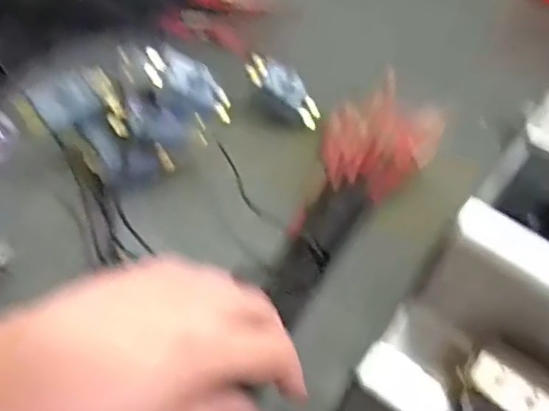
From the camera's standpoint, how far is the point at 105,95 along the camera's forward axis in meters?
0.41

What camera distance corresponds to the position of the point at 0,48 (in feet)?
1.62

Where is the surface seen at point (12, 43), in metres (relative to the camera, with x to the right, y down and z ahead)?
(-0.234, -0.145, 0.503)

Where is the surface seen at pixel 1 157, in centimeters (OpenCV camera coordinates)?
(-20.2, -3.6, 41.7)

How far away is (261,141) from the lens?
18.43 inches

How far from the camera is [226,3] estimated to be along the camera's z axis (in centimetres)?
56.7

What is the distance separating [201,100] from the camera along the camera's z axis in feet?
1.33

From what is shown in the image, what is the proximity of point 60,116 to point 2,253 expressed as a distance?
102 mm

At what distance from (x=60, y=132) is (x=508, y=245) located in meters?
0.30

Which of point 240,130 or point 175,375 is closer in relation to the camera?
point 175,375

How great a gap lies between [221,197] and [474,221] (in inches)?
8.25

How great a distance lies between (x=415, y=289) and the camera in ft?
0.98

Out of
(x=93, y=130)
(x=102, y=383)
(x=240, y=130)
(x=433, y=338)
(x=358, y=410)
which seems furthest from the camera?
(x=240, y=130)

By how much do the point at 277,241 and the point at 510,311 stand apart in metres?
0.18

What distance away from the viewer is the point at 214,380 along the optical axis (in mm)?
241

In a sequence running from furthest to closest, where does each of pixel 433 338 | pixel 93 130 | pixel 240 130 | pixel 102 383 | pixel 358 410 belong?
1. pixel 240 130
2. pixel 93 130
3. pixel 358 410
4. pixel 433 338
5. pixel 102 383

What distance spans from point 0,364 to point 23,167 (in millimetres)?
250

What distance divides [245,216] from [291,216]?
3.4 cm

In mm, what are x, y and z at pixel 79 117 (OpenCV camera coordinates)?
(-140, -63, 403)

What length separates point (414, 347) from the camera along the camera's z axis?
300 mm

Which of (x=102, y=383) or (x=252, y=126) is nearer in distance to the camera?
(x=102, y=383)

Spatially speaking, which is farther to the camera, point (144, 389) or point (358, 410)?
point (358, 410)

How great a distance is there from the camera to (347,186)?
0.42m
